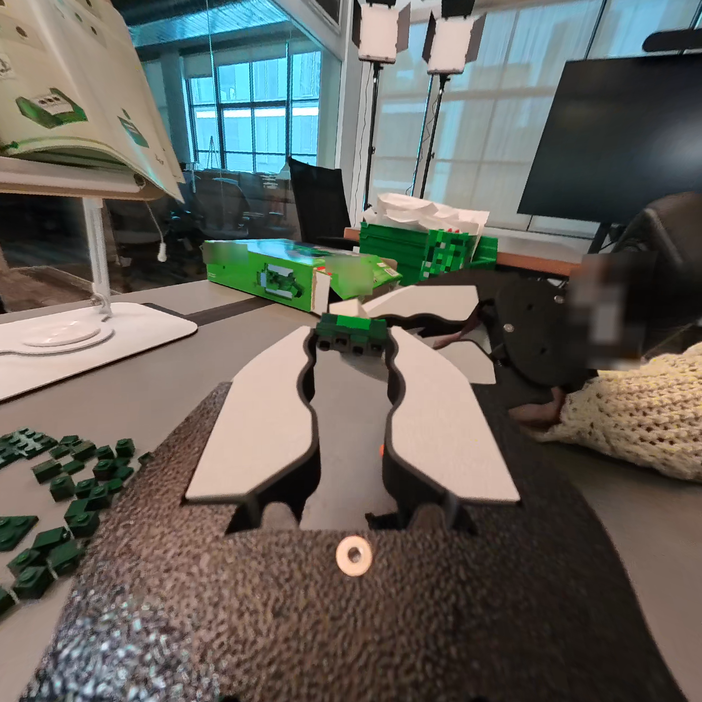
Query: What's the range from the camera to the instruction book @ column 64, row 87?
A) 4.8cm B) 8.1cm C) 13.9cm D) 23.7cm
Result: D
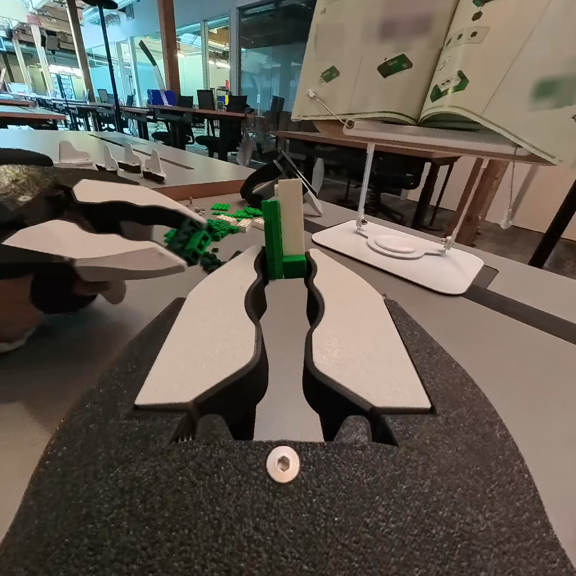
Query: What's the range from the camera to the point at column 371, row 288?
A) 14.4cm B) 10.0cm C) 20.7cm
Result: B
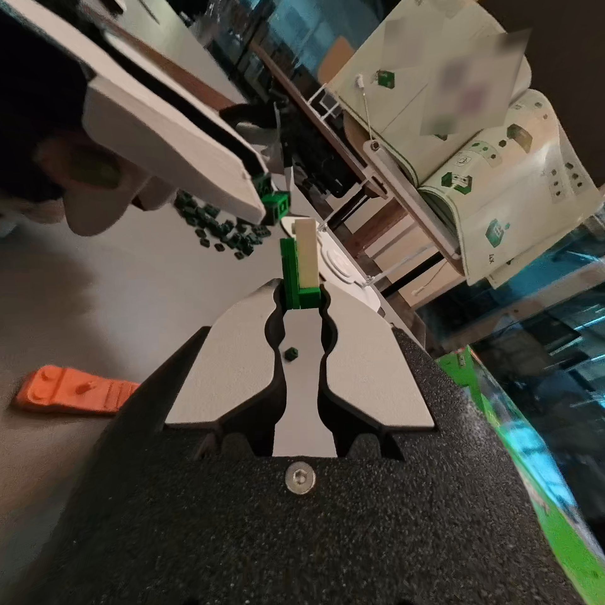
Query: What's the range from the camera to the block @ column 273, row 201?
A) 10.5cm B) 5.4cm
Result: A
